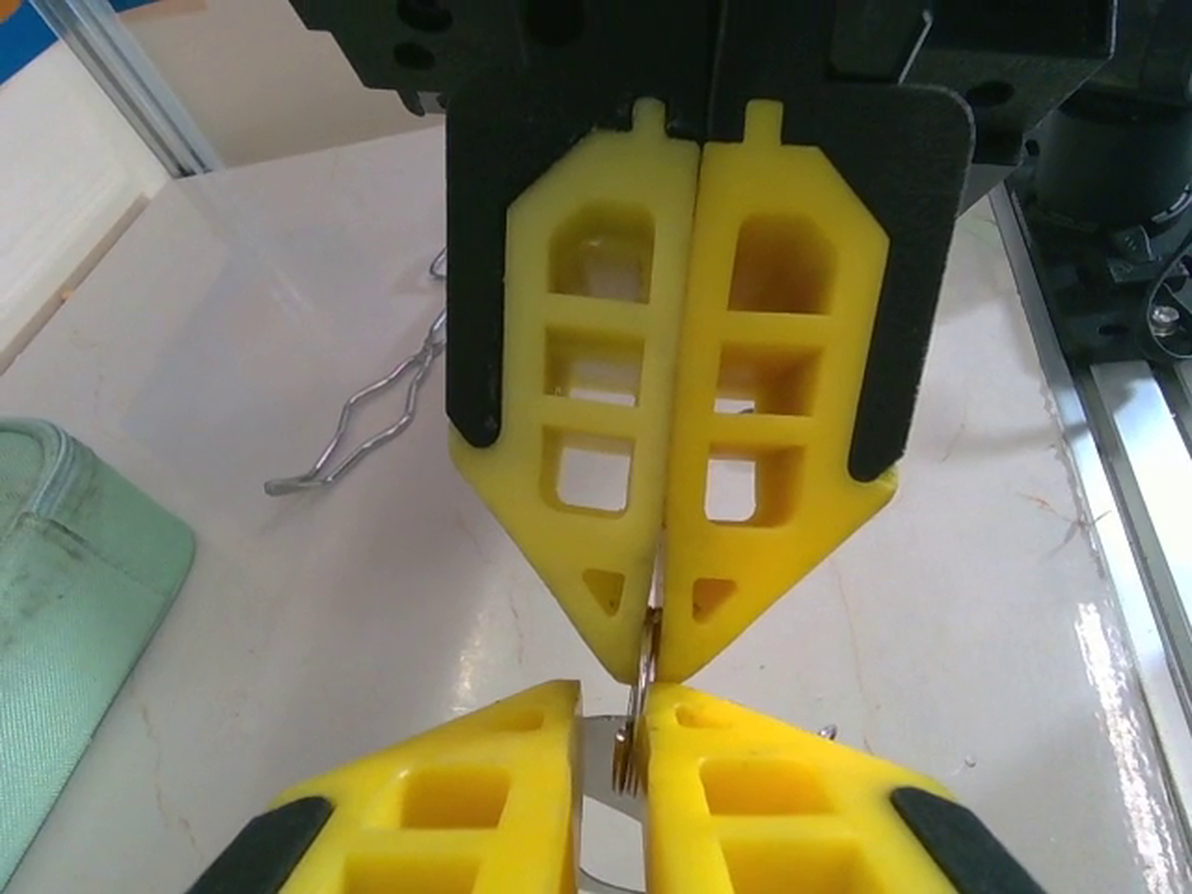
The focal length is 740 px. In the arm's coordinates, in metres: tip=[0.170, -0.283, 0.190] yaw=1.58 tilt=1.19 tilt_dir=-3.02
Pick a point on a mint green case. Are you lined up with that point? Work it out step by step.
Mint green case: pixel (94, 557)
Spot straight below the gripper: (609, 718)
Gap right in the image ≈ -0.271 m
Gap up in the image ≈ 0.140 m
Image right, in the arm's axes = (cos(yaw), sin(yaw)) = (cos(1.58), sin(1.58)) = (-0.009, 1.000)
Image up, in the arm's axes = (-sin(yaw), cos(yaw)) = (-1.000, -0.009)
Move = gap right × image right + gap up × image up = -0.271 × (-0.009, 1.000) + 0.140 × (-1.000, -0.009) = (-0.138, -0.272) m
Goal = tip + move = (0.170, -0.283) + (-0.138, -0.272) = (0.032, -0.555) m
Length of the move = √((-0.138)² + (-0.272)²) = 0.305 m
Lined up (within 0.02 m)? 0.305 ≥ 0.02, so no
